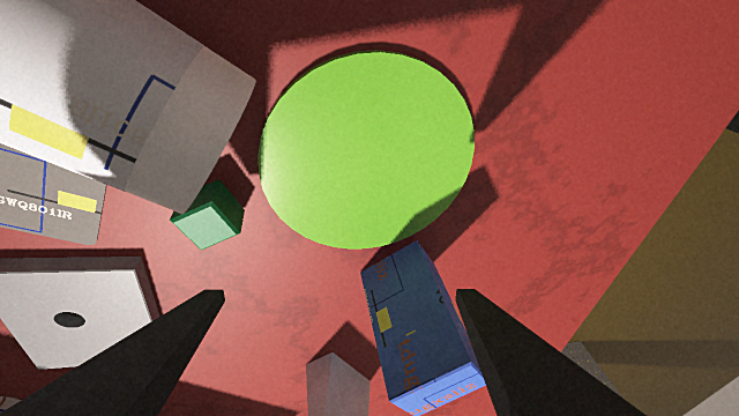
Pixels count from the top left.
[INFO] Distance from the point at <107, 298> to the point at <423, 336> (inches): 5.6
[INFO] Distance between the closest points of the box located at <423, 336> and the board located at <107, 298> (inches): 4.1
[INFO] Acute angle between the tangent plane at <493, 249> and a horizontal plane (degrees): 0
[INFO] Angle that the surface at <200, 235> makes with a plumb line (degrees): 90
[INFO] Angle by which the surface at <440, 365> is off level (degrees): 90
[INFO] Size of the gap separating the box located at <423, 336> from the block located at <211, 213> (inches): 2.8
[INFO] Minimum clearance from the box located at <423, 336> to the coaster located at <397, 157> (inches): 0.3
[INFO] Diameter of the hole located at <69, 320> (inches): 0.5
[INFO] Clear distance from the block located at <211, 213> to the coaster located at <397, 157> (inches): 0.5
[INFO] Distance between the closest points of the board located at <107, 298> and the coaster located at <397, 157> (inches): 2.6
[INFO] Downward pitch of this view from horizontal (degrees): 52
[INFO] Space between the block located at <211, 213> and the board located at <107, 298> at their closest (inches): 1.4
